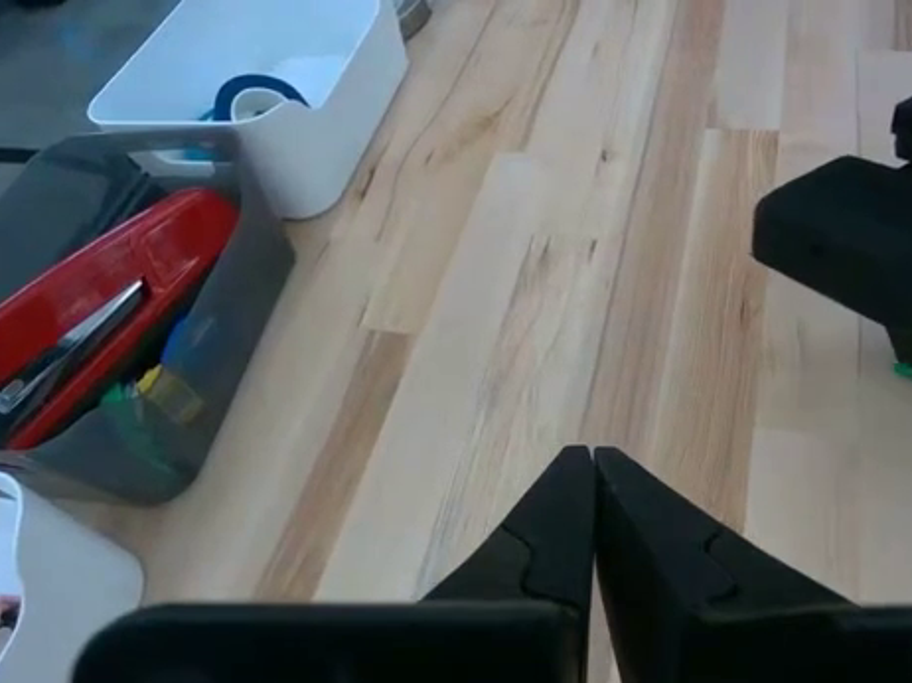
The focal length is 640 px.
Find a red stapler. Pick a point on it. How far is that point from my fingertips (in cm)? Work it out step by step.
Where the fingertips would meet: at (594, 473), depth ≈ 11.0 cm
Red stapler: at (20, 368), depth ≈ 31.7 cm
Ahead = object depth − fingertip depth = 31.7 − 11.0 = 20.7 cm
Right of the fingertips ≈ -26.8 cm
Down from the fingertips ≈ -1.6 cm
Distance = √(ahead² + right² + down²) = √(20.7² + (-26.8)² + (-1.6)²) = 33.9 cm
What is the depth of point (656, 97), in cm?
42.2
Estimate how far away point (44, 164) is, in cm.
35.9
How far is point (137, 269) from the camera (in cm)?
34.3
